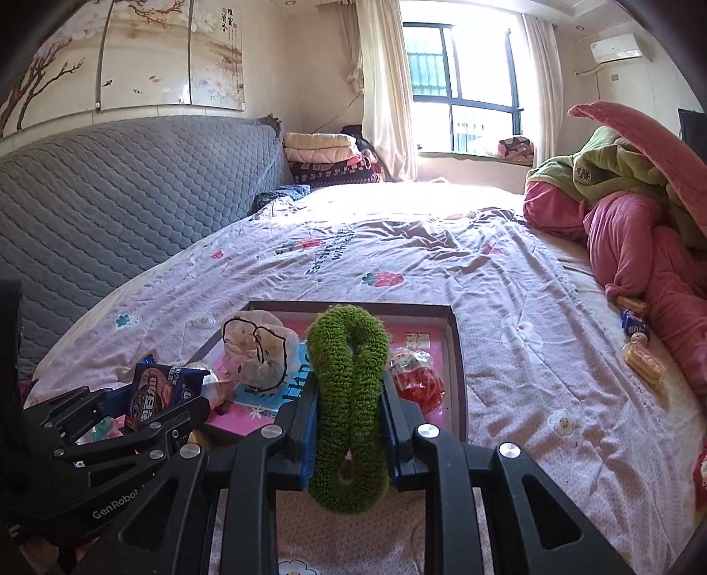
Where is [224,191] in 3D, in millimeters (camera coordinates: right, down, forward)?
(-585, -545, 1069)

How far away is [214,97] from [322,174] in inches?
38.06

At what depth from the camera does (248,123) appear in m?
1.311

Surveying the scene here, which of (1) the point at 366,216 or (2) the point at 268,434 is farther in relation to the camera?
(1) the point at 366,216

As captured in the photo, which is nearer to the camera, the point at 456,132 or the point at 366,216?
the point at 366,216

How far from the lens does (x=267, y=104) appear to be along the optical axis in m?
1.680

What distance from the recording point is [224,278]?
0.532m

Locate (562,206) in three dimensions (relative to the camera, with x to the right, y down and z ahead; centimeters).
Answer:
(66.2, -32.3, 61.4)

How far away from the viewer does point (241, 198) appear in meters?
1.190

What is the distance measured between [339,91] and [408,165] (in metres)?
1.062

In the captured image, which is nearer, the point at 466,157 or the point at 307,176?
the point at 307,176

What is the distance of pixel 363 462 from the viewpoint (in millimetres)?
90

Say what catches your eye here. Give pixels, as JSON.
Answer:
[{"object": "green knitted ring", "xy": [349, 407]}]

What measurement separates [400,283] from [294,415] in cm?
40.9

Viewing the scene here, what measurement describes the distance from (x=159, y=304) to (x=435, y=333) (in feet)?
1.736

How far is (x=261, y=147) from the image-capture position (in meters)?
1.360

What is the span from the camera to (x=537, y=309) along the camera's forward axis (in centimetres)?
35.8

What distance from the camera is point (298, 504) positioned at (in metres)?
0.167
